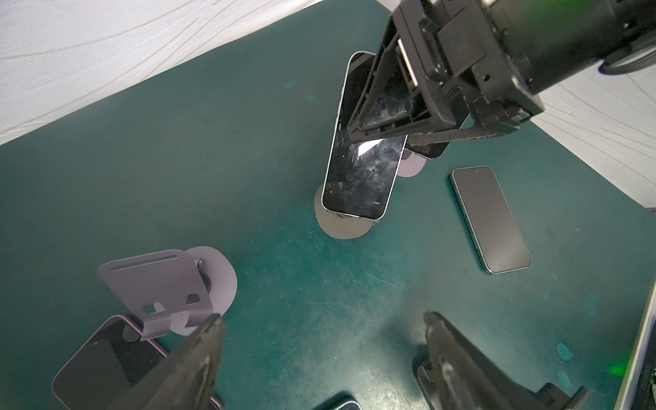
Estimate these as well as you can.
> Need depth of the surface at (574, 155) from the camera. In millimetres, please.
406 mm
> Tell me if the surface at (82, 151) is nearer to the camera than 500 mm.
yes
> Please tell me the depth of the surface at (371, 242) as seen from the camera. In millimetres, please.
303 mm
